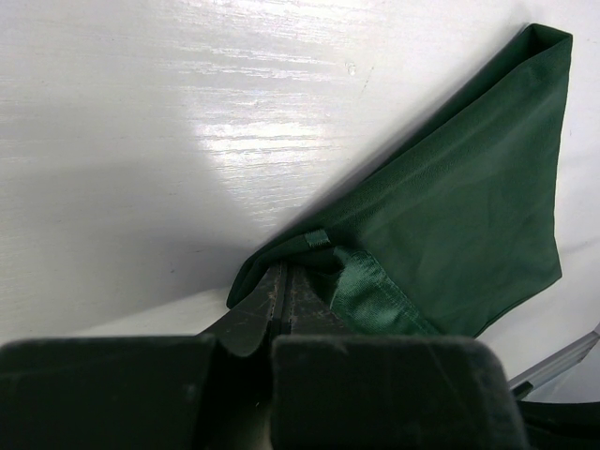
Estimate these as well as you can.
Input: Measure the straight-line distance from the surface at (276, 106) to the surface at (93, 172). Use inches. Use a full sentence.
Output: The estimated distance from the surface at (93, 172) to the surface at (276, 106) is 2.2 inches.
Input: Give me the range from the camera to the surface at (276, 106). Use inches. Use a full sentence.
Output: The distance between the lens and the surface at (276, 106) is 4.5 inches.
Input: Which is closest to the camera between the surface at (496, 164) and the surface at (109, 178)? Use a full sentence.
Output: Out of the surface at (496, 164) and the surface at (109, 178), closest to the camera is the surface at (109, 178).
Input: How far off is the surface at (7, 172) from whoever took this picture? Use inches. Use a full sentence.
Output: From where the picture was taken, the surface at (7, 172) is about 3.5 inches away.
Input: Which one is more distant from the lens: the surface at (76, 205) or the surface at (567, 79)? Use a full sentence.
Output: Comparing how far the surface at (76, 205) and the surface at (567, 79) are from the camera, the farther is the surface at (567, 79).
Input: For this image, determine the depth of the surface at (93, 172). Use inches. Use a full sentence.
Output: Seen from the camera, the surface at (93, 172) lies at a depth of 3.9 inches.
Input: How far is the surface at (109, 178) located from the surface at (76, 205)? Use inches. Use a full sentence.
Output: The distance from the surface at (109, 178) to the surface at (76, 205) is 0.5 inches.
